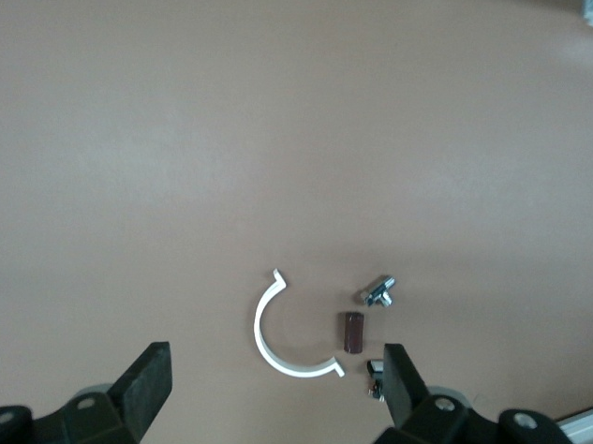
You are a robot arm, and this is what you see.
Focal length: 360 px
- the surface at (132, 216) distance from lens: 55.7 centimeters
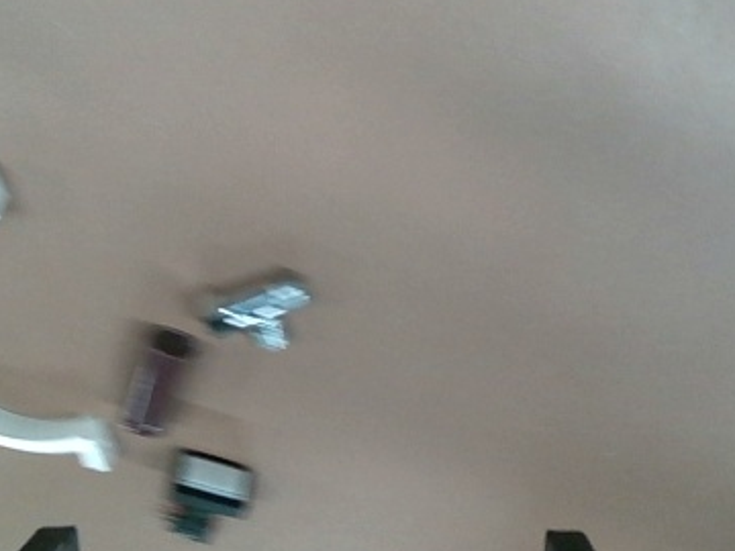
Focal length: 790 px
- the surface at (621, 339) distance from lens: 49.7 centimeters
